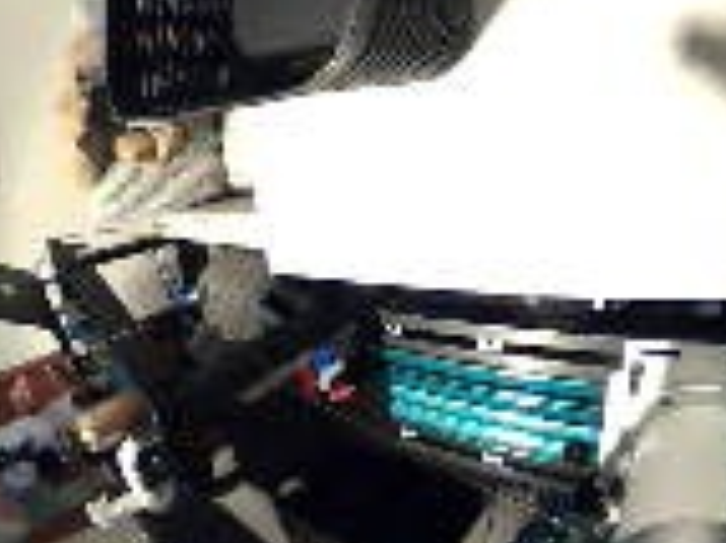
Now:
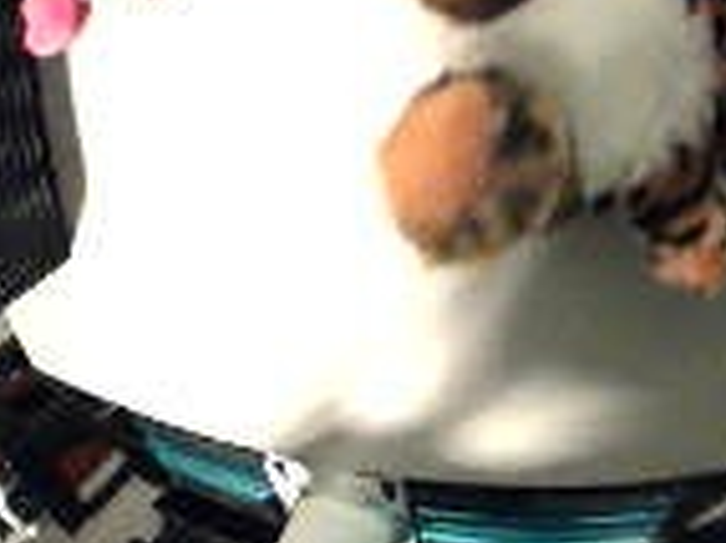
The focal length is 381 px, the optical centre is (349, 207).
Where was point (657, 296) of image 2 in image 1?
out of view
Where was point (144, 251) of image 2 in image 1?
[611, 21]
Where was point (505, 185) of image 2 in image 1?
moved
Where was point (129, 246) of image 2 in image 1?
[586, 20]
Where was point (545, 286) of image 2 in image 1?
out of view
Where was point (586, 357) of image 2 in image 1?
out of view
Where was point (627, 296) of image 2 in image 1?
out of view
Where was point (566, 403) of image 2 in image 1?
out of view
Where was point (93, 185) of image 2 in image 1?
out of view
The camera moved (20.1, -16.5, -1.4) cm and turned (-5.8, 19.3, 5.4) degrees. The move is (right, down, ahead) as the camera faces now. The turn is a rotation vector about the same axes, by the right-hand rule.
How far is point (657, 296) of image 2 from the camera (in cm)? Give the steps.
Match in image 1: out of view, so can't triangulate
Depth: about 12.8 cm
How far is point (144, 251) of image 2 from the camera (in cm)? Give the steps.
Match in image 1: (611, 21)
Lens distortion: too large to triangulate
Depth: about 22.0 cm
